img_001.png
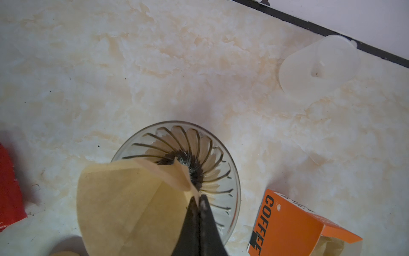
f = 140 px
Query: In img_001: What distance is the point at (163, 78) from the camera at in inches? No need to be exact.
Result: Estimated at 12 inches.
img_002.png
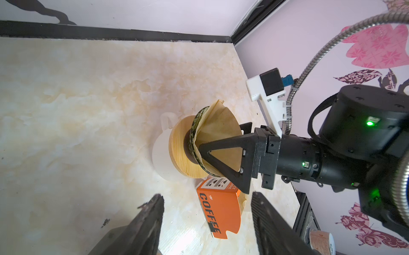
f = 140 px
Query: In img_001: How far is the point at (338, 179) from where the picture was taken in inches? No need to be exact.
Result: Maybe 11 inches.
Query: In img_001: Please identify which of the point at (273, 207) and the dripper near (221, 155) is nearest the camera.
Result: The dripper near (221, 155) is in front.
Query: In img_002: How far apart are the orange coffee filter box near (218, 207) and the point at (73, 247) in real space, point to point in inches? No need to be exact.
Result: About 9 inches, straight-line.
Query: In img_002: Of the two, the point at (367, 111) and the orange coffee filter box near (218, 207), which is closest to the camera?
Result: The point at (367, 111) is in front.
